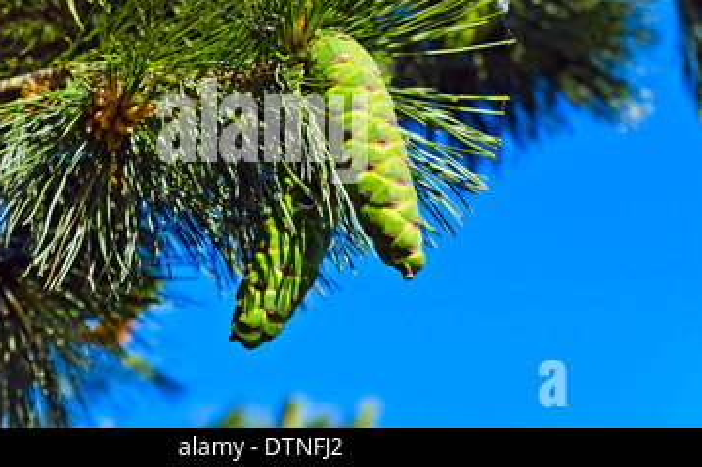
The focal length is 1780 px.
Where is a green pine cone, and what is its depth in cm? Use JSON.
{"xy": [380, 147], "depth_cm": 80.5}
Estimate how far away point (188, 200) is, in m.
0.936
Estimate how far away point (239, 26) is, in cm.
89.4
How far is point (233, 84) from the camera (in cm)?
90.1
